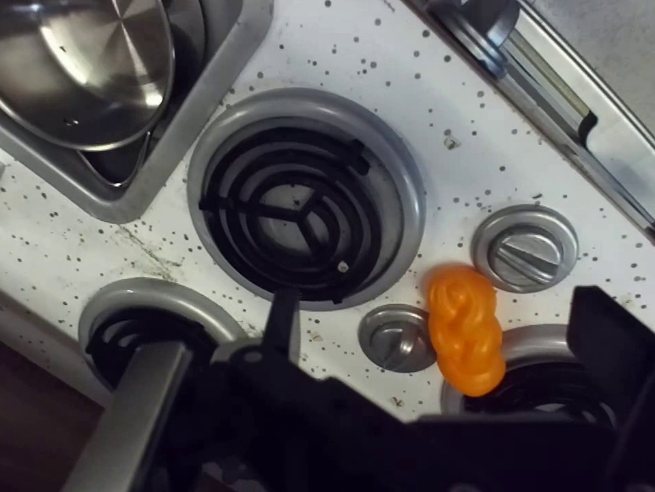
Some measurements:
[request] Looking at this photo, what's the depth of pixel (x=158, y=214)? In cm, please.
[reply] roughly 32.2 cm
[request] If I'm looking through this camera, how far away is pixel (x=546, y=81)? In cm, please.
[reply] roughly 36.6 cm
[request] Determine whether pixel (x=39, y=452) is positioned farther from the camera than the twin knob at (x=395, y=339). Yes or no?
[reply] yes
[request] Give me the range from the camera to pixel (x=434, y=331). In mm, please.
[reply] roughly 288 mm
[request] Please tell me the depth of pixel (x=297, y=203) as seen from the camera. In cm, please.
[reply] roughly 28.7 cm
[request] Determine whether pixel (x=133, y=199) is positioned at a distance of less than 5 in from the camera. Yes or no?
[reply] no
